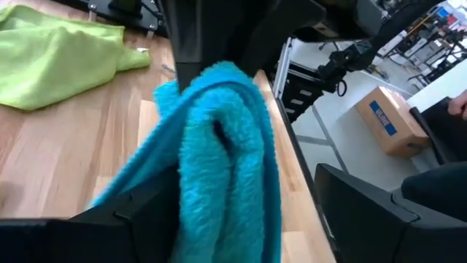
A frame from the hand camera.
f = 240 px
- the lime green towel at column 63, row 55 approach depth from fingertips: 23 cm.
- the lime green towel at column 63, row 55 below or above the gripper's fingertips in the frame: Above.
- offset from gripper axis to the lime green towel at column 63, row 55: 24 cm to the left / 5 cm up.
